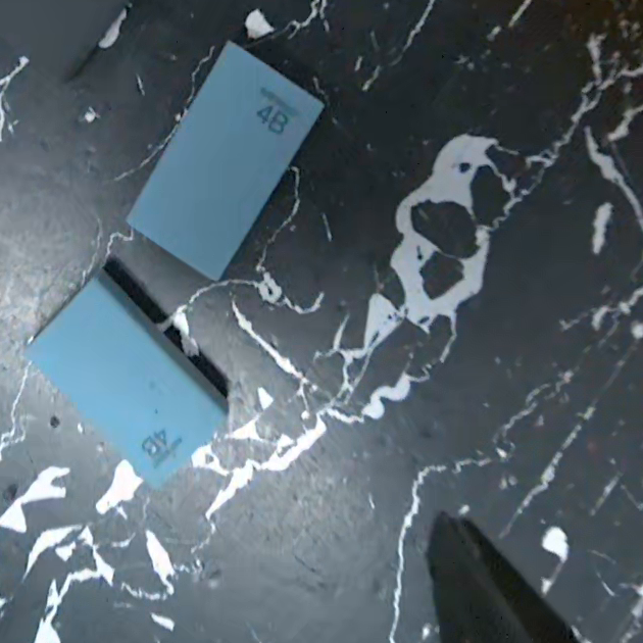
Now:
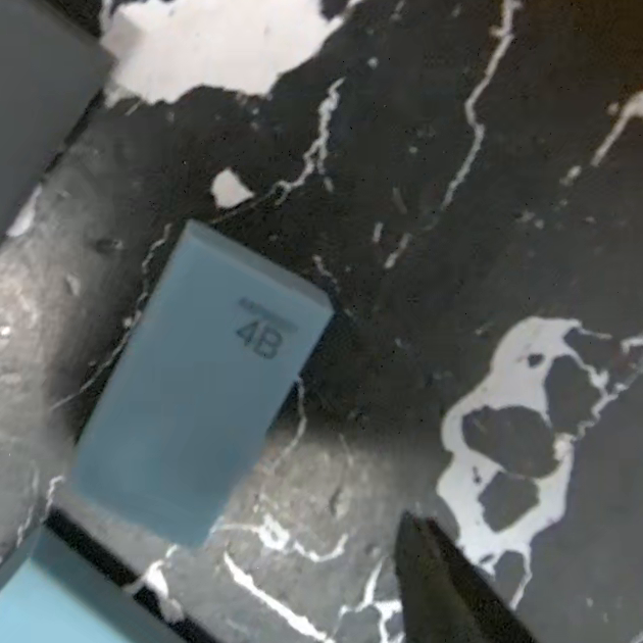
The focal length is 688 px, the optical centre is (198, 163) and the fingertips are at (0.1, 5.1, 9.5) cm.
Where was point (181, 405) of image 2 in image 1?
[210, 173]
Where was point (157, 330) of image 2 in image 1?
[199, 118]
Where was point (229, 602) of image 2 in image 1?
[233, 342]
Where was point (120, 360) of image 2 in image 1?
[170, 144]
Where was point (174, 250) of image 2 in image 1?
[215, 63]
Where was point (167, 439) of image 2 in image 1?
[201, 191]
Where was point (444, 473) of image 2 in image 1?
[396, 249]
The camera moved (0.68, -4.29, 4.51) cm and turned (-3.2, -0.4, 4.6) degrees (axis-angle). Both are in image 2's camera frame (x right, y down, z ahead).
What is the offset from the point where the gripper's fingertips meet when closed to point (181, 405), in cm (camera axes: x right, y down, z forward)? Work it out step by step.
Same point in image 1: (210, 173)
Lens distortion: small
Corrected for the turn = (210, 173) rotated by (3.2, 0.4, -4.6) degrees = (214, 133)
Disparity in y = 133 − 405 = -272 px
Pixels from centre = 133 − 163 = -30 px
Depth = (focal length × move down − pixels from centre × move ahead) / disparity = (688 × (-4.29) − (-30) × 4.51) / (-272) = (-2951.52 − (-135.3)) / (-272) = -2816.22 / (-272) = 10.4 cm
Right of the camera ≈ -0.2 cm
Down from the camera ≈ 3.4 cm
From the fingertips = (right, down, depth) − fingertips = (-0.2, 3.4, 10.4) − (0.1, 5.1, 9.5) = (-0.3, -1.7, 0.9) cm
Between the fingers? no
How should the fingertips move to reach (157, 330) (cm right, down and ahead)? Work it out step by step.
Same point in image 1: (199, 118)
Lens distortion: small
Corrected for the turn = (199, 118) rotated by (3.2, 0.4, -4.6) degrees = (199, 79)
Disparity in y = 79 − 330 = -251 px
Pixels from centre = 79 − 163 = -84 px
Depth = (focal length × move down − pixels from centre × move ahead) / disparity = (688 × (-4.29) − (-84) × 4.51) / (-251) = (-2951.52 − (-378.84)) / (-251) = -2572.68 / (-251) = 10.2 cm
Right of the camera ≈ -0.6 cm
Down from the camera ≈ 2.3 cm
From the fingertips = (right, down, depth) − fingertips = (-0.6, 2.3, 10.2) − (0.1, 5.1, 9.5) = (-0.7, -2.8, 0.7) cm
Between the fingers? no
